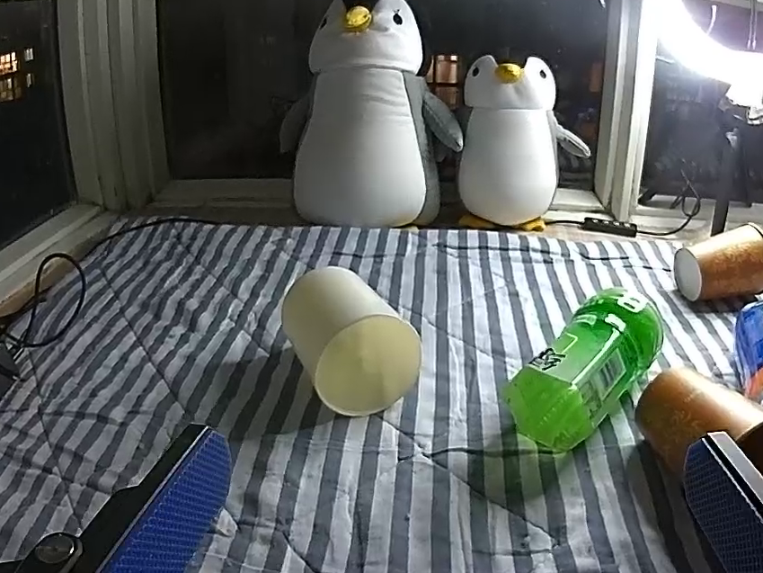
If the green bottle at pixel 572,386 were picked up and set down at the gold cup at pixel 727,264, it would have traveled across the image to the right.
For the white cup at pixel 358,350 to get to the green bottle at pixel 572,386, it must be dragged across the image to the right.
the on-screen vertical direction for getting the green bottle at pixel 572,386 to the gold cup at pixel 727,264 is up
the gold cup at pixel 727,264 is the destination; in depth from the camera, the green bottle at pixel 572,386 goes farther
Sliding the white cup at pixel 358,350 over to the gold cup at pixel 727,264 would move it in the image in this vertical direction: up.
